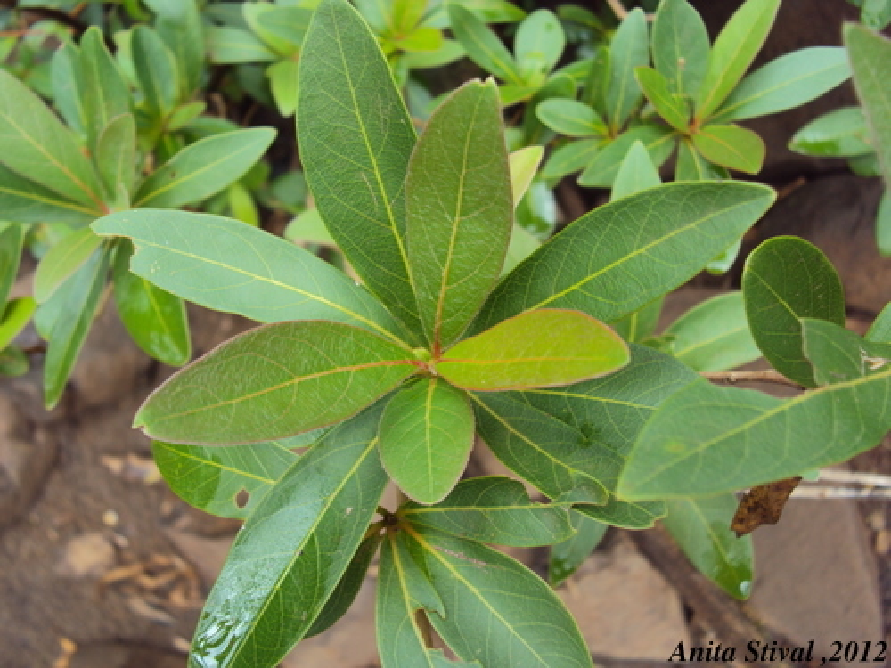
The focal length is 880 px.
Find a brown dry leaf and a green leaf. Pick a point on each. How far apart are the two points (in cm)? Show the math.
Brown dry leaf: pixel (761, 505), depth ~ 23.1 cm
Green leaf: pixel (243, 271), depth ~ 21.4 cm
Difference in the image plane ~ 14.6 cm
Depth difference = 23.1 - 21.4 = 1.7 cm
Total distance = sqrt(difference in the image plane**2 + depth difference**2) = sqrt(14.6**2 + 1.7**2) = 14.7 cm
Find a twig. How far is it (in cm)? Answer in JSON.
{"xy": [749, 378], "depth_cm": 24.7}
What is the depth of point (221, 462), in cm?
26.1
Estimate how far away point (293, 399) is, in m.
0.197
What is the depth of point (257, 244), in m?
0.216
